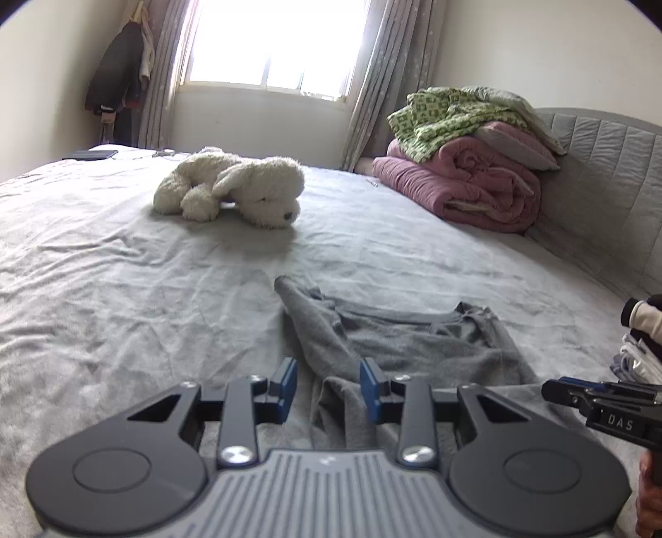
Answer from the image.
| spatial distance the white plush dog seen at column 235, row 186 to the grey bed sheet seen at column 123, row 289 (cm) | 25.9 |
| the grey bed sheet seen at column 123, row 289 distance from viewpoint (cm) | 25.5 |
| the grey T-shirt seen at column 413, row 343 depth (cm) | 25.3 |
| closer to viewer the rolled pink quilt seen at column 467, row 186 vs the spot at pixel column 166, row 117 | rolled pink quilt seen at column 467, row 186 |
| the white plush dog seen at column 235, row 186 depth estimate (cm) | 45.0 |
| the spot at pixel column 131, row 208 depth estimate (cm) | 45.6 |
